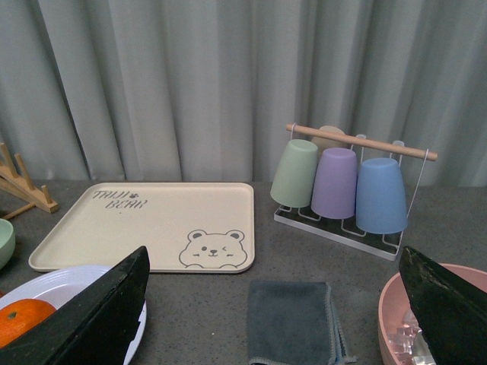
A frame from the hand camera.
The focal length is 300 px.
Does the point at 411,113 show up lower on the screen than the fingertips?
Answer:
no
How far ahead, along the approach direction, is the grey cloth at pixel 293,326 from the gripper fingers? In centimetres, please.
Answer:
17.4
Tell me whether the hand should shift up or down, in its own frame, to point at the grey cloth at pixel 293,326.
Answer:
down
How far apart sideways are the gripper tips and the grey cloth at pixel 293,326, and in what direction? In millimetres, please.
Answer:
right by 56
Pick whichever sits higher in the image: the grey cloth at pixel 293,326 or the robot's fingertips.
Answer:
the robot's fingertips
